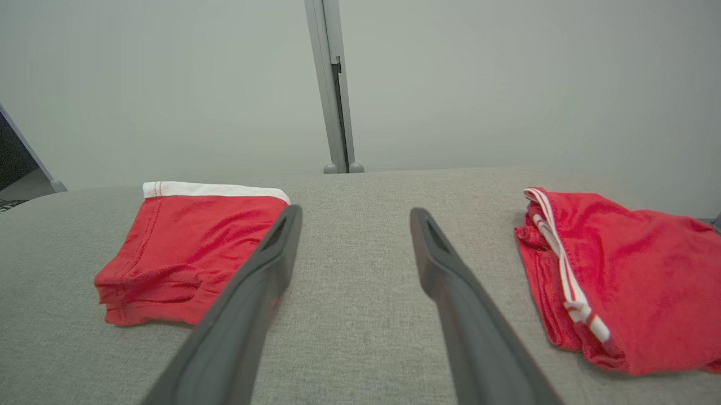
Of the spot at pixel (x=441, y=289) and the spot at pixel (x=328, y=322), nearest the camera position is the spot at pixel (x=441, y=289).
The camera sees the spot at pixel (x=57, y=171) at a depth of 34.9 inches.
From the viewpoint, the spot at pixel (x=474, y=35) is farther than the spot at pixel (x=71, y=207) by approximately 3.8 inches.
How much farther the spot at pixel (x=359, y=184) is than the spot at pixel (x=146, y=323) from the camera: 7.0 inches.
